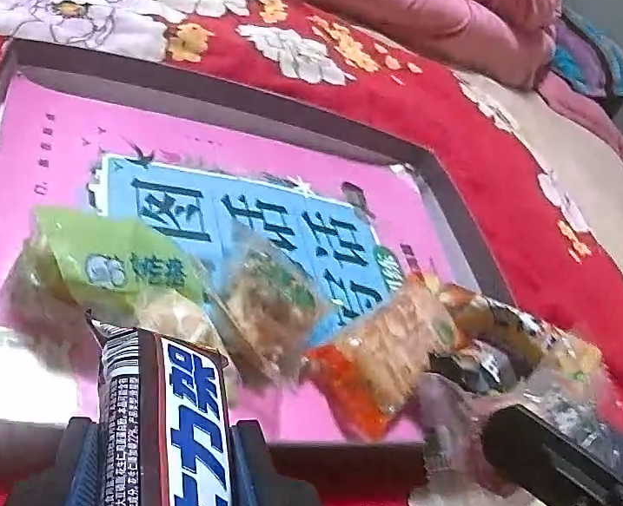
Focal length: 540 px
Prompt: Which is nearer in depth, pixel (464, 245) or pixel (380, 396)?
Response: Pixel (380, 396)

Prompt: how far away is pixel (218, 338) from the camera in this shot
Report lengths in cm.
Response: ~19.3 cm

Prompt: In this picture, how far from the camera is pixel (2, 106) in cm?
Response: ~23.8 cm

